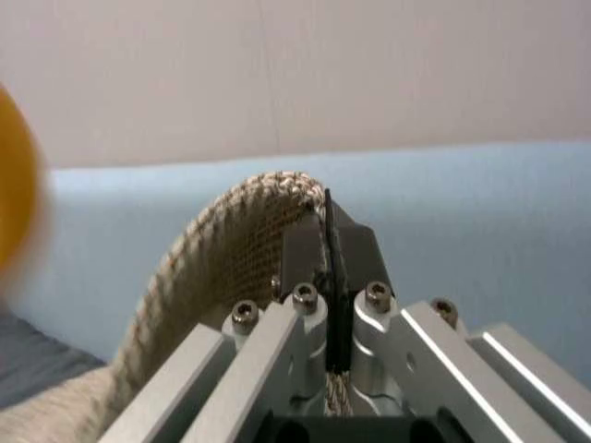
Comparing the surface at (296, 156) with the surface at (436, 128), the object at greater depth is the surface at (296, 156).
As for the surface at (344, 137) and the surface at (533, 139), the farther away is the surface at (344, 137).
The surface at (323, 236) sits 12.2 cm from the camera.
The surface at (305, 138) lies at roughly 52.2 cm from the camera.
